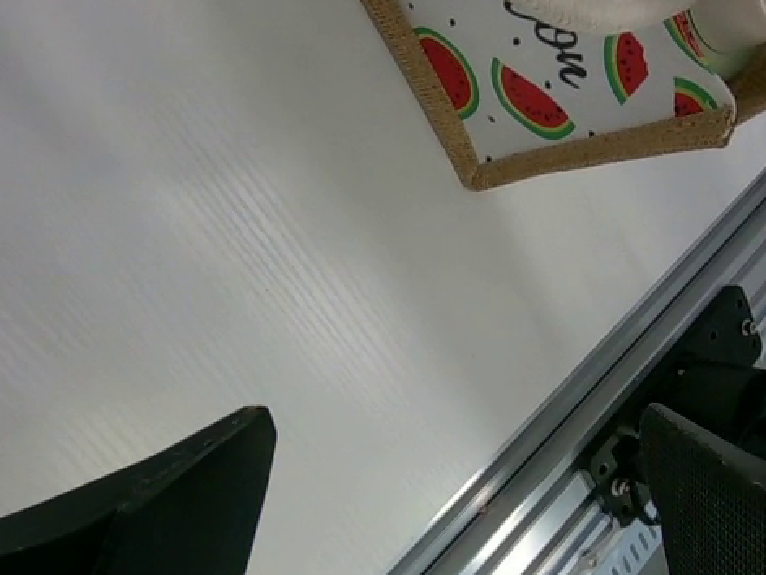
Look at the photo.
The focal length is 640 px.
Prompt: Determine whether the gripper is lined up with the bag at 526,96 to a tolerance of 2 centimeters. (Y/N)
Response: N.

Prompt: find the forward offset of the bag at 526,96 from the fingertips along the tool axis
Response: 7.2 inches.

